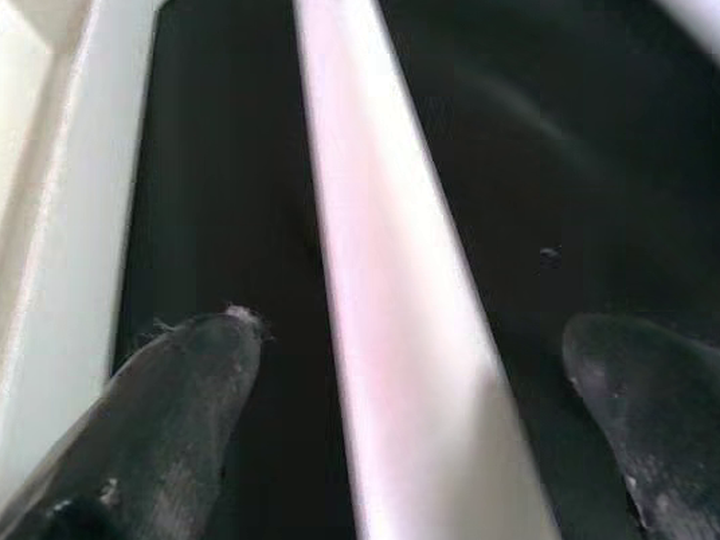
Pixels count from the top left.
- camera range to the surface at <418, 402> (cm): 10
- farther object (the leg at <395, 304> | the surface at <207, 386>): leg at <395, 304>
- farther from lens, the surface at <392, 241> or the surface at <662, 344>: surface at <392, 241>
